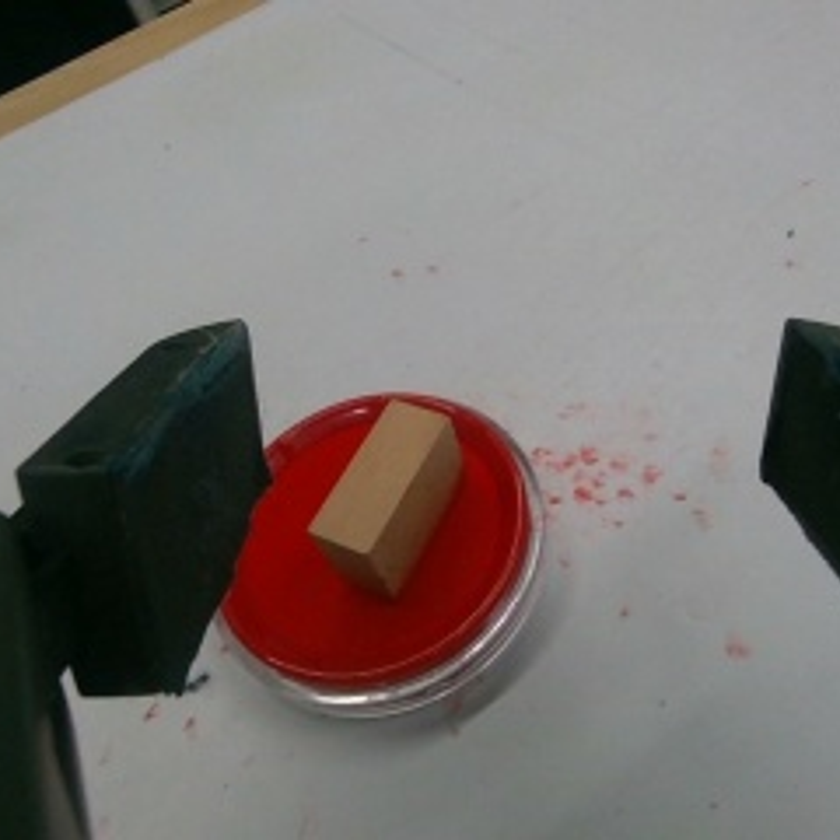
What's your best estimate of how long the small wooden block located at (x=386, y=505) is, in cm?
~4.0 centimeters.

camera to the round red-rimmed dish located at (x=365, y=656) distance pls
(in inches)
~6.2 inches.

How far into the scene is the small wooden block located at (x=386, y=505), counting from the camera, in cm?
~15.3 centimeters.

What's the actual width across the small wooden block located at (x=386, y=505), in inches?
~0.9 inches.

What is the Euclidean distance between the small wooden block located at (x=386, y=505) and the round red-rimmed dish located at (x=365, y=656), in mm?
~33 millimeters.

